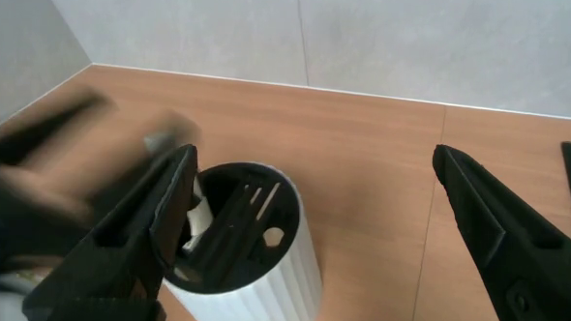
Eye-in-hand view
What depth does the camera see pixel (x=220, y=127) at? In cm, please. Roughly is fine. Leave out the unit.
76
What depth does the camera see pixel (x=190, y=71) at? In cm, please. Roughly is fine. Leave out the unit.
90
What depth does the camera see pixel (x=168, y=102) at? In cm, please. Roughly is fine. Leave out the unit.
89
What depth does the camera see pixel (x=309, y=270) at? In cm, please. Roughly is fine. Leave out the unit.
33
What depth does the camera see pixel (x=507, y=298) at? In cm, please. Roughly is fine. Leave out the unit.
8
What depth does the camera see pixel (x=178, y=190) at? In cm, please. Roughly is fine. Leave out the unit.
11
